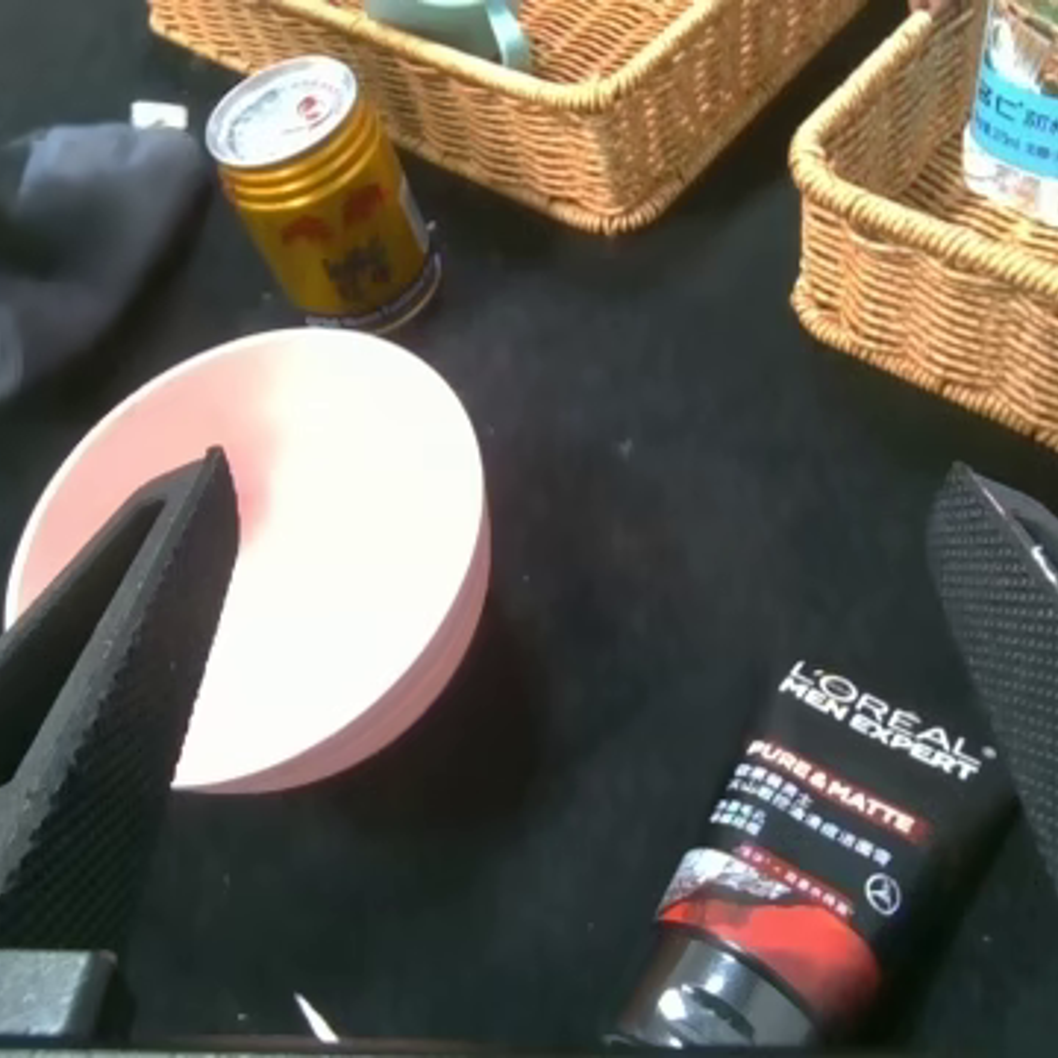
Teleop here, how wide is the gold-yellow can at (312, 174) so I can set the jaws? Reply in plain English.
61 mm, roughly.
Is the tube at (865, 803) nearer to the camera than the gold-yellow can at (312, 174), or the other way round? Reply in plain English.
It looks like the tube is nearer.
